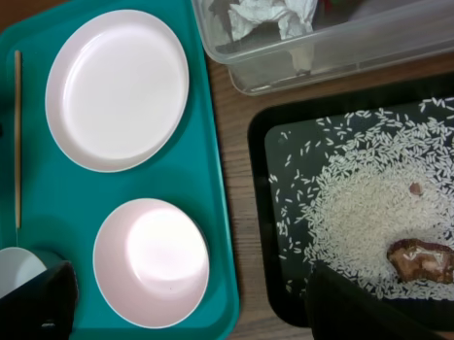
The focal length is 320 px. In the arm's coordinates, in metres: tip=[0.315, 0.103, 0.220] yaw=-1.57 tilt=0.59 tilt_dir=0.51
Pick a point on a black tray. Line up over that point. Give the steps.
Black tray: pixel (452, 316)
Where the gripper would land: (263, 217)
Gap right in the image ~ 0.149 m
Gap up in the image ~ -0.074 m
Image right, in the arm's axes = (cos(yaw), sin(yaw)) = (cos(-1.57), sin(-1.57)) = (0.001, -1.000)
Image up, in the arm's axes = (-sin(yaw), cos(yaw)) = (1.000, 0.001)
Move = gap right * image right + gap up * image up = 0.149 * (0.001, -1.000) + (-0.074) * (1.000, 0.001) = (-0.074, -0.149) m
Goal = tip + move = (0.315, 0.103) + (-0.074, -0.149) = (0.241, -0.046) m
Distance to move = sqrt((-0.074)**2 + (-0.149)**2) = 0.166 m
Lined up before moving (within 0.02 m)? 0.166 >= 0.02, so no
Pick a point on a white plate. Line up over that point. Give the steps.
White plate: pixel (118, 79)
Where the gripper would land: (263, 217)
Gap right in the image ~ -0.165 m
Gap up in the image ~ 0.156 m
Image right, in the arm's axes = (cos(yaw), sin(yaw)) = (cos(-1.57), sin(-1.57)) = (0.001, -1.000)
Image up, in the arm's axes = (-sin(yaw), cos(yaw)) = (1.000, 0.001)
Move = gap right * image right + gap up * image up = -0.165 * (0.001, -1.000) + 0.156 * (1.000, 0.001) = (0.156, 0.165) m
Goal = tip + move = (0.315, 0.103) + (0.156, 0.165) = (0.471, 0.268) m
Distance to move = sqrt(0.156**2 + 0.165**2) = 0.227 m
Lined up before moving (within 0.02 m)? 0.227 >= 0.02, so no
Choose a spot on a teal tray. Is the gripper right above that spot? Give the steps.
Teal tray: pixel (72, 195)
Where the gripper would land: (263, 217)
Gap right in the image ~ -0.229 m
Gap up in the image ~ 0.019 m
Image right, in the arm's axes = (cos(yaw), sin(yaw)) = (cos(-1.57), sin(-1.57)) = (0.001, -1.000)
Image up, in the arm's axes = (-sin(yaw), cos(yaw)) = (1.000, 0.001)
Move = gap right * image right + gap up * image up = -0.229 * (0.001, -1.000) + 0.019 * (1.000, 0.001) = (0.019, 0.229) m
Goal = tip + move = (0.315, 0.103) + (0.019, 0.229) = (0.334, 0.332) m
Distance to move = sqrt(0.019**2 + 0.229**2) = 0.230 m
Lined up (within 0.02 m)? 0.230 >= 0.02, so no
